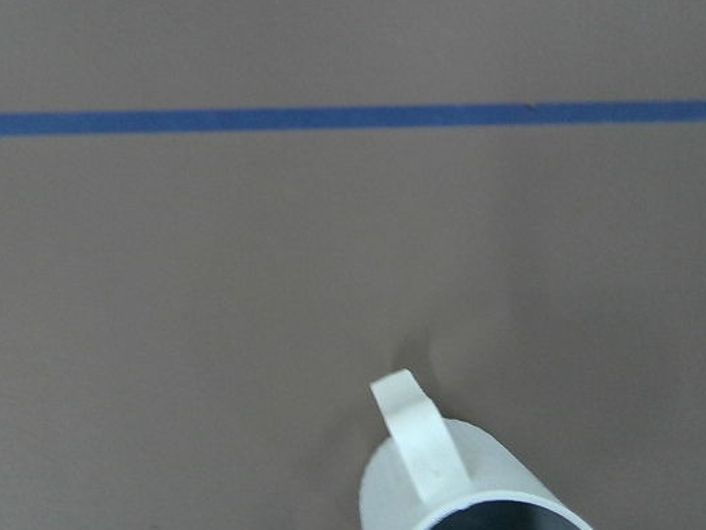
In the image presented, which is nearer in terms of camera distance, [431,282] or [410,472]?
[410,472]

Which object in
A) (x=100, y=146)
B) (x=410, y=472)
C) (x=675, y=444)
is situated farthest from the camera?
(x=675, y=444)

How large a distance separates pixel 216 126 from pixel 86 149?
0.059 metres

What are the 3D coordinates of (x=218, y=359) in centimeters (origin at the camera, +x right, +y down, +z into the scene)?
(-6.2, 4.3, 29.1)

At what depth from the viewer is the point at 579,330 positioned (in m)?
0.302

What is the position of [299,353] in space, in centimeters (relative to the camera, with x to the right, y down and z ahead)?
(-2.5, 4.1, 29.4)

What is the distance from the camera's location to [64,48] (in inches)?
11.05

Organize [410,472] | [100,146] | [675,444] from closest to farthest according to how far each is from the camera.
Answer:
[410,472]
[100,146]
[675,444]

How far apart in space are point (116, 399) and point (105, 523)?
58 mm

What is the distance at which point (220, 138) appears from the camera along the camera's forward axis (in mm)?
287

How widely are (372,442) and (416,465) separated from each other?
0.072 metres

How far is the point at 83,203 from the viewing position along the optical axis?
28.4 cm

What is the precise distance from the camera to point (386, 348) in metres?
0.296

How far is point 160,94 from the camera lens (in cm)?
28.5

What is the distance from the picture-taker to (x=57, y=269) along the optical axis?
0.934ft

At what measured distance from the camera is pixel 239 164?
288mm

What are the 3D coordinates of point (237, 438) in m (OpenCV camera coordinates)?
(-0.053, 0.080, 0.293)

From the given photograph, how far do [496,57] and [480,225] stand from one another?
0.256 ft

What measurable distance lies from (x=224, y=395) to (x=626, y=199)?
0.687ft

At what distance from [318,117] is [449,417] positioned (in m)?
0.152

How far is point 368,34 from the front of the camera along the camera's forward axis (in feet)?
0.950

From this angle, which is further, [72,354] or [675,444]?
[675,444]
